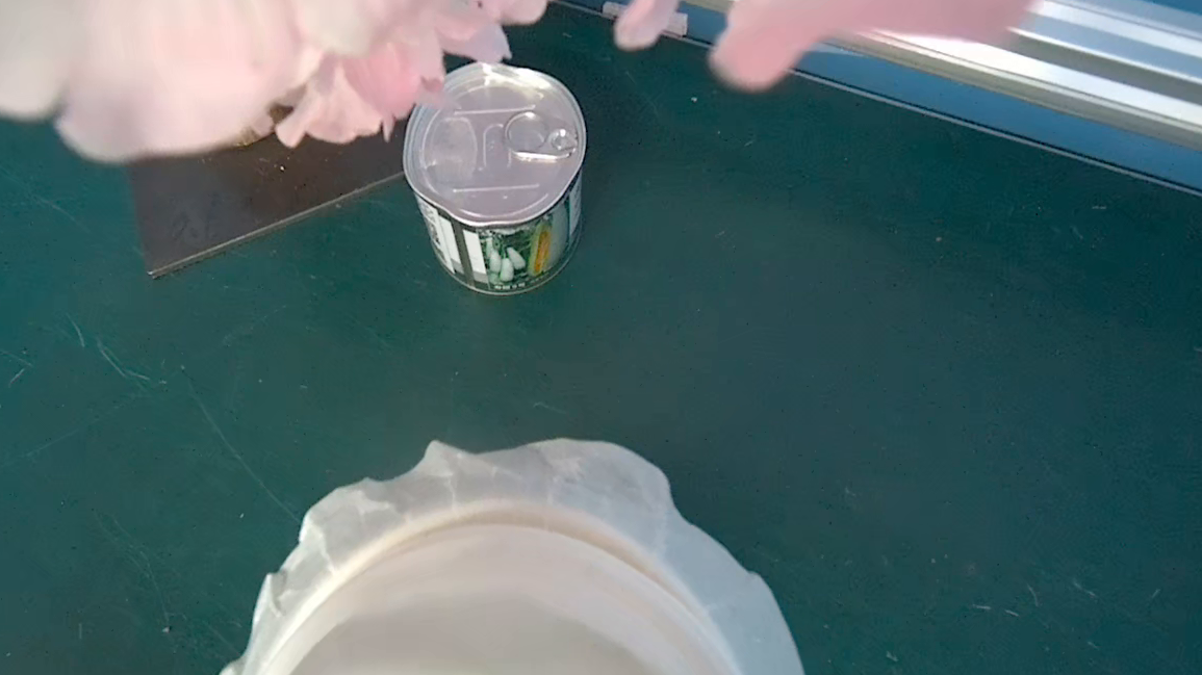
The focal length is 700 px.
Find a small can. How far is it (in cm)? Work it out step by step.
Location: (494, 147)
Edges: (405, 173), (580, 185)
Apparent size = √((580 − 405)² + (185 − 173)²) = 175 px
Real size ≈ 7.3 cm
Depth = focal length × real size / apparent size = 700 × 7.3 / 175 = 29.2 cm
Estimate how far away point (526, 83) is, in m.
0.31
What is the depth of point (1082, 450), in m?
0.30
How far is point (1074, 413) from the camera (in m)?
0.31
